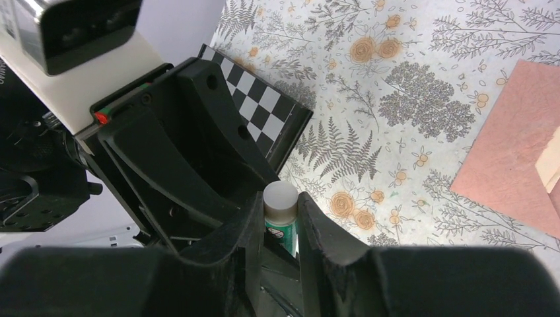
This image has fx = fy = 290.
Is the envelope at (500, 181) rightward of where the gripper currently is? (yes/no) yes
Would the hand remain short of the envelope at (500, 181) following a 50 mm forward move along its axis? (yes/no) yes
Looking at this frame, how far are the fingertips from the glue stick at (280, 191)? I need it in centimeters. 1.0 cm
